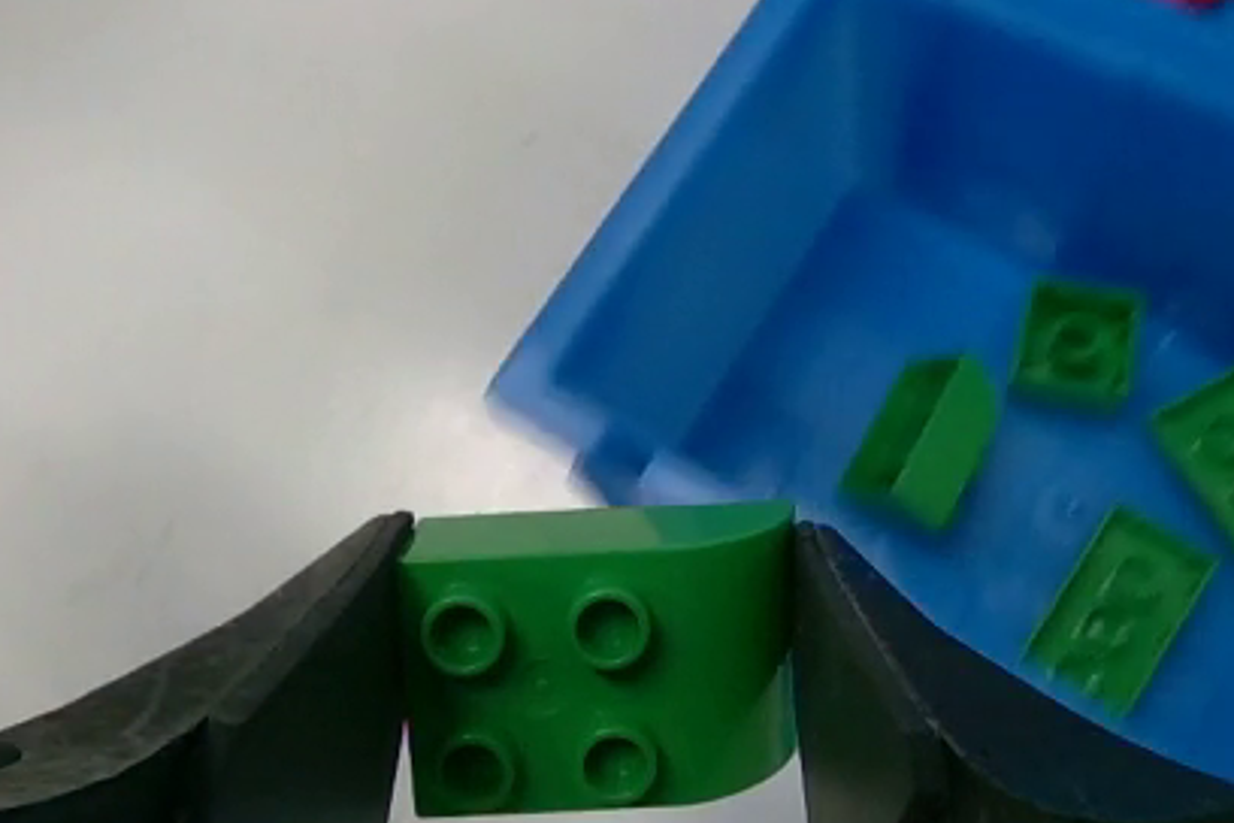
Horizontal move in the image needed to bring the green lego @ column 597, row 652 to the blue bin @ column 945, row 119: right.
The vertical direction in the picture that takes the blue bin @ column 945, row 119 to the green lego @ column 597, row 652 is down.
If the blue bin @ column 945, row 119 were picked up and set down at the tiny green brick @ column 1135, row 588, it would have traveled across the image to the right.
